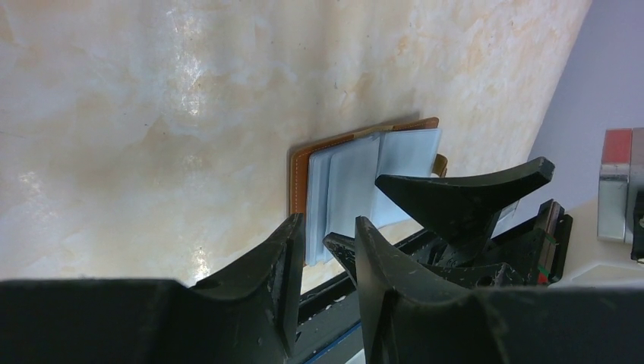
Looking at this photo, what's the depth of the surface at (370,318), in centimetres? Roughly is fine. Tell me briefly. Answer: The camera sees the surface at (370,318) at a depth of 9 cm.
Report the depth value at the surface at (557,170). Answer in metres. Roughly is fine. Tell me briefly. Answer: The camera sees the surface at (557,170) at a depth of 0.67 m.
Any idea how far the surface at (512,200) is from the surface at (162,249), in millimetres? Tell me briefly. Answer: The distance from the surface at (512,200) to the surface at (162,249) is 216 mm.
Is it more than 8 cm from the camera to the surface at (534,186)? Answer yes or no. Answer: yes
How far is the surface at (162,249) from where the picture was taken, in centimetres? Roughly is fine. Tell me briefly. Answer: The camera sees the surface at (162,249) at a depth of 17 cm.
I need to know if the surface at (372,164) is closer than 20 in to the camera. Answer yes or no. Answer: yes
